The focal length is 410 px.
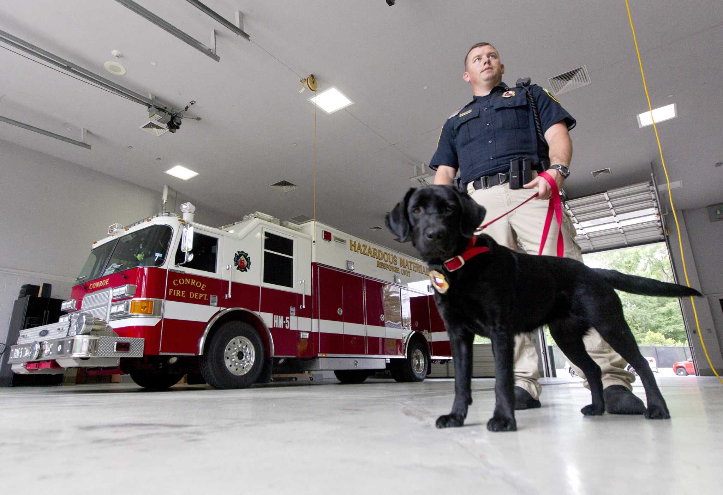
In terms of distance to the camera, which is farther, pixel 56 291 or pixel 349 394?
pixel 56 291

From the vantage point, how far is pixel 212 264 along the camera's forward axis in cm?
543

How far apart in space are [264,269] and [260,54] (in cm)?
338

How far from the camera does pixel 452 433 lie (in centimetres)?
128

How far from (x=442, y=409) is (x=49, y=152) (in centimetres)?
1027

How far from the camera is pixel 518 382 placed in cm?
223

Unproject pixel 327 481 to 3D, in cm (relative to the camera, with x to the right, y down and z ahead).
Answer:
(-6, 44, 77)

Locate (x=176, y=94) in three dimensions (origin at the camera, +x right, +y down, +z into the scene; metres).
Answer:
(-3.28, -2.71, 7.32)

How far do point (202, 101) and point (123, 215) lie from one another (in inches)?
168

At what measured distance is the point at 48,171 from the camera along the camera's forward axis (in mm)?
8969

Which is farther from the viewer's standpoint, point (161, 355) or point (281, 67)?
point (281, 67)

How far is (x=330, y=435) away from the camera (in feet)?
4.26

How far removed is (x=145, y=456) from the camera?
995 mm

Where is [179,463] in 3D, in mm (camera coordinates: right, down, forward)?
(-408, 482, 922)

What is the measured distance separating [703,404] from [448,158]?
1990 mm

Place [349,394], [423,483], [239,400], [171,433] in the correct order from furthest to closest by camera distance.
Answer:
[349,394]
[239,400]
[171,433]
[423,483]

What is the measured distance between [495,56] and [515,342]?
1.89m

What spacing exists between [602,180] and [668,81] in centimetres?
399

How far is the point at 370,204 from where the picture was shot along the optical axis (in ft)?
40.9

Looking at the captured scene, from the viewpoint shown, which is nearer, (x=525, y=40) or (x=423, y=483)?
(x=423, y=483)

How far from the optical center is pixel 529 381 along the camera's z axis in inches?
88.8

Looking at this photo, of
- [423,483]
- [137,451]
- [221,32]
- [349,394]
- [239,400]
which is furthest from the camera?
[221,32]

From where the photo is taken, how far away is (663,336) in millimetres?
13391
